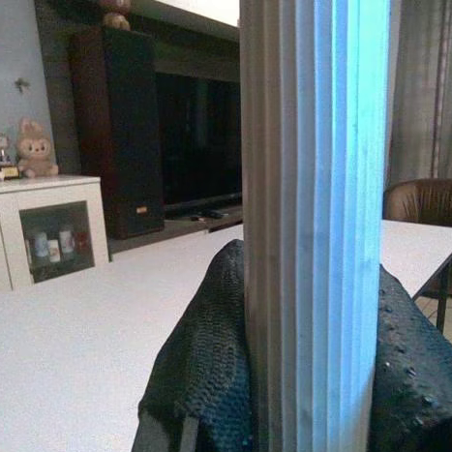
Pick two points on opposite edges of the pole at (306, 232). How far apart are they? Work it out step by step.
True size ~ 2.2 cm
Opposite edges: (244, 232), (379, 232)
Size in pixels = 379 - 244 = 135 px
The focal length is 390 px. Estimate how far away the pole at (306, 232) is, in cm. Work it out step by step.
Distance = focal length * true size / size in pixels = 390 * 2.2 / 135 = 6.4 cm
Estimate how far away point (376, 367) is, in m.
0.063
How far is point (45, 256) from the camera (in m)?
1.310
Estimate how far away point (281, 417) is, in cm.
6.1
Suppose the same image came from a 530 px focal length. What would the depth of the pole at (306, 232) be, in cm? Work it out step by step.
Distance = focal length * true size / size in pixels = 530 * 2.2 / 135 = 8.6 cm
